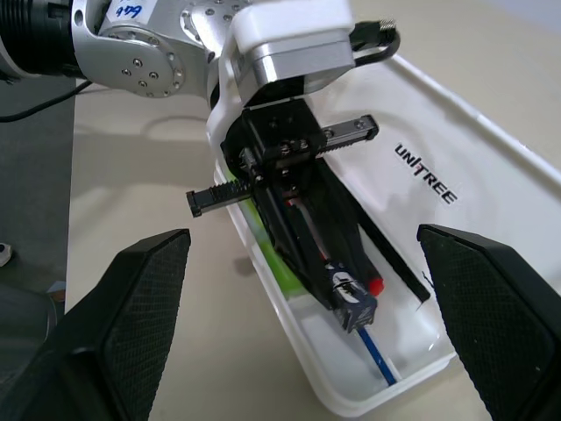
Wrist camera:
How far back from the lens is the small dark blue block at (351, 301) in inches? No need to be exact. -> roughly 5 inches
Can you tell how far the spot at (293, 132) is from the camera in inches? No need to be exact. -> roughly 6 inches
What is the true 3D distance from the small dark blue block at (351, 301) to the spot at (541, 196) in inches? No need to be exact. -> roughly 5 inches
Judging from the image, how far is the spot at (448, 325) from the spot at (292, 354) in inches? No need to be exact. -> roughly 5 inches
